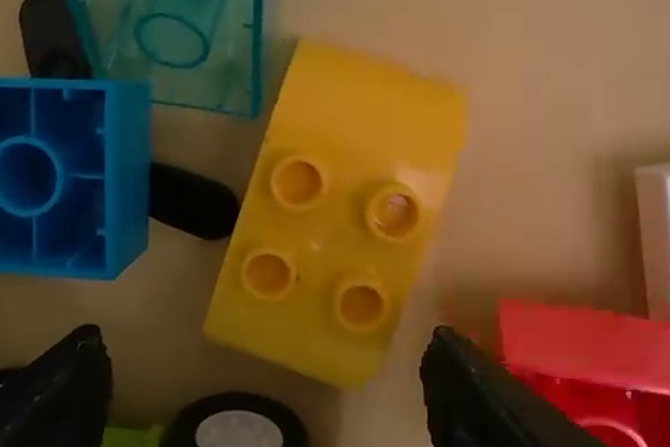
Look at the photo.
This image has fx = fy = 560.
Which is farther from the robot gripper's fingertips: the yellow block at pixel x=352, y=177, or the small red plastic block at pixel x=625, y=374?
The small red plastic block.

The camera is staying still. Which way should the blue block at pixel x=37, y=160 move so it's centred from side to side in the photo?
Right.

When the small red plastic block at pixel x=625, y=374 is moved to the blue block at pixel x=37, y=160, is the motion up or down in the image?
Up.

